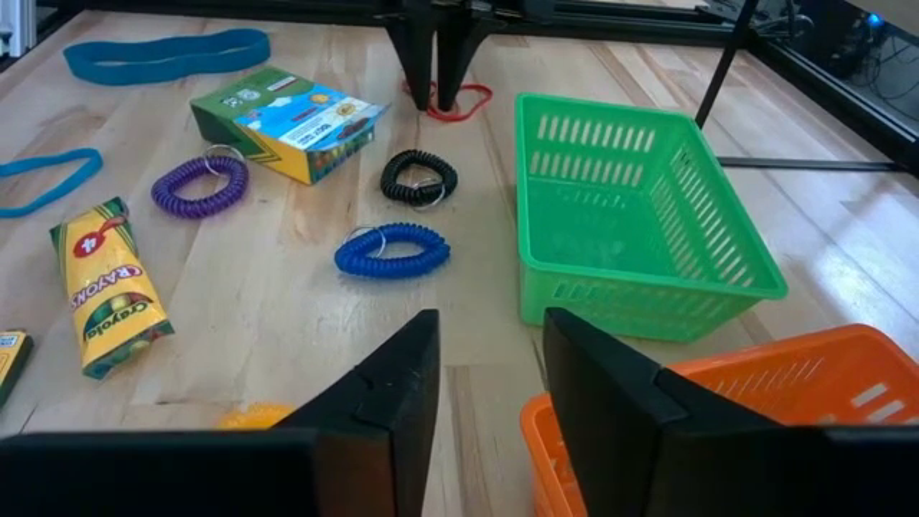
<question>fingertips to the narrow yellow box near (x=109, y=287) under 100 millimetres?</question>
<answer>no</answer>
